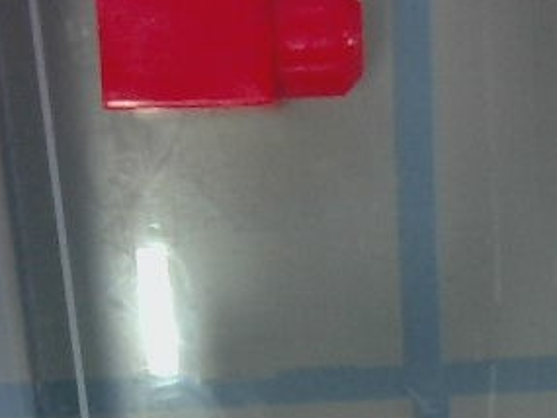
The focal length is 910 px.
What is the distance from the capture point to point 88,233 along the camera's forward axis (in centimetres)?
23.7

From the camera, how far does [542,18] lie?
0.23m

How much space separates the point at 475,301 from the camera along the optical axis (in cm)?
23.6

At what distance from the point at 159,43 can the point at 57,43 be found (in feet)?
0.15

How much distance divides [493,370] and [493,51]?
82 millimetres

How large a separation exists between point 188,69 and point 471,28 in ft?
0.25

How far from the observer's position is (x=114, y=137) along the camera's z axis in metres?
0.23

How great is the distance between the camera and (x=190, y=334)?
0.781ft

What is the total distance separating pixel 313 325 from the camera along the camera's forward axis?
237mm

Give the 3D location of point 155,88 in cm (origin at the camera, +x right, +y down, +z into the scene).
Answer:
(-2.6, -2.5, 19.9)

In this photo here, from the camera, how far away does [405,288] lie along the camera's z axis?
0.24m

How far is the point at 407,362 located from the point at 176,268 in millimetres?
66

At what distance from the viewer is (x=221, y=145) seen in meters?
0.23

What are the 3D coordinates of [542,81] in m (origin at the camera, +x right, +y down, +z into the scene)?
(0.066, -0.032, 0.232)

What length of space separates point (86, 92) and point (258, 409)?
0.09m

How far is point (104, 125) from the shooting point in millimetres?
235

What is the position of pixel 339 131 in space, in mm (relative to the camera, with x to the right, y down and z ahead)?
(15, -19, 234)

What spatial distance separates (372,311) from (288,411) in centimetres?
3.5
